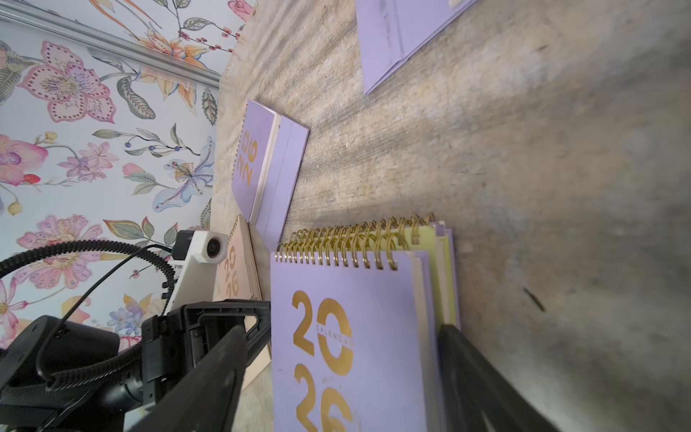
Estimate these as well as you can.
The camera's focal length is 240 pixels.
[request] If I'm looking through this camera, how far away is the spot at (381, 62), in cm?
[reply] The camera is 17.0 cm from the spot at (381, 62).
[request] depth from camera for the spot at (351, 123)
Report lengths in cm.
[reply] I'd estimate 20.1 cm.
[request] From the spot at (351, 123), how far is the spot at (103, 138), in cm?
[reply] Close to 69.3 cm.
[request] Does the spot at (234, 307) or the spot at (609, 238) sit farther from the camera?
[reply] Probably the spot at (234, 307).
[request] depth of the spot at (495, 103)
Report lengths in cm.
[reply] Estimated at 11.6 cm.
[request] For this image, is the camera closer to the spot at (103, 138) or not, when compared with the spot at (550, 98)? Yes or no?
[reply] no
